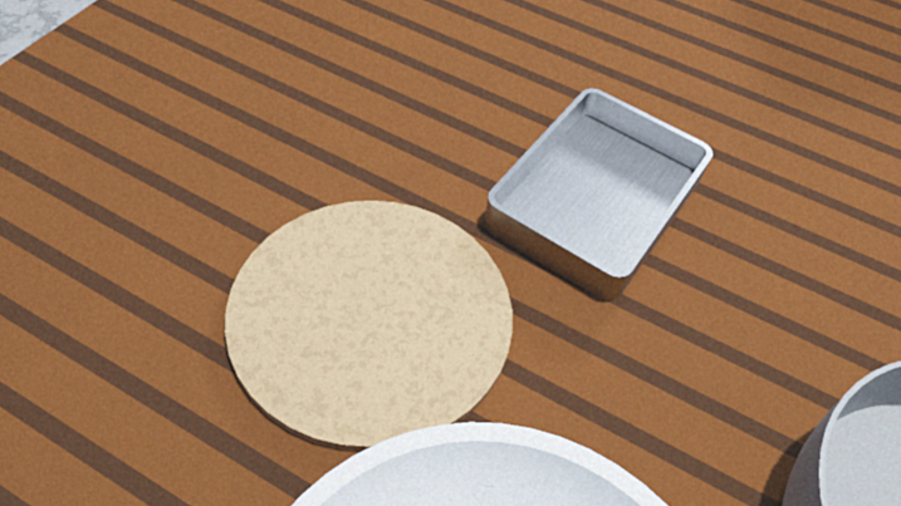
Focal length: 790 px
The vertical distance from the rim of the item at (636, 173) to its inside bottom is 0.5 inches.
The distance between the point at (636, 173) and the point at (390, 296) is 4.4 inches.
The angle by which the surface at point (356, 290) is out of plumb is 90 deg.
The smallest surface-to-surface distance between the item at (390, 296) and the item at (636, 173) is 0.3 inches.
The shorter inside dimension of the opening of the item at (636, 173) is 2.1 inches.
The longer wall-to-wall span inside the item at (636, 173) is 2.9 inches.
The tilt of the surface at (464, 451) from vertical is 28 deg.
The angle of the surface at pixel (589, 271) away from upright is 1 deg.
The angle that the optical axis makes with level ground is 54 deg.
